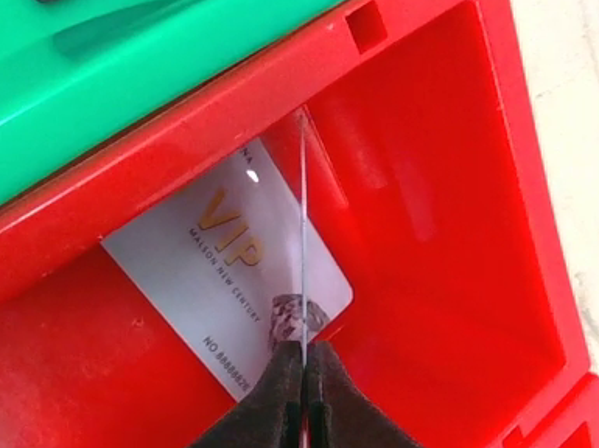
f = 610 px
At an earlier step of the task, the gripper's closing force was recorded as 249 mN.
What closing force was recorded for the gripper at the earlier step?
The recorded closing force was 249 mN.

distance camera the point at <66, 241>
The depth is 8.7 centimetres.

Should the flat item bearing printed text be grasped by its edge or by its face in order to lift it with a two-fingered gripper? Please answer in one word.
Edge

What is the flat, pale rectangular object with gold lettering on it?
A VIP card

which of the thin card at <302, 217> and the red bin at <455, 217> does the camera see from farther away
I think the thin card.

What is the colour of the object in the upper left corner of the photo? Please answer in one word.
Green

